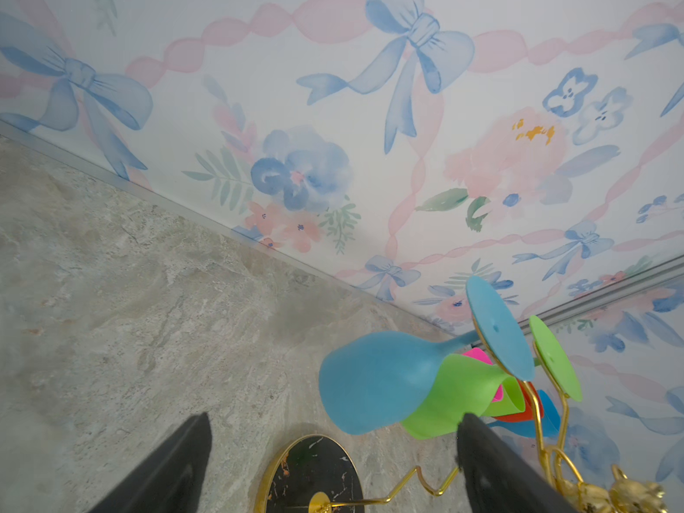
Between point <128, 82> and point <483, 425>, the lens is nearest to point <483, 425>.
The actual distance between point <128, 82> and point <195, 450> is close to 41 cm.
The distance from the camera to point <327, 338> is 52 cm.
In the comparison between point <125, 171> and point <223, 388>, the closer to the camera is point <223, 388>.
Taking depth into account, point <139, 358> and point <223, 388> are 10 cm apart.
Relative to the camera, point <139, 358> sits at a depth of 31 cm.
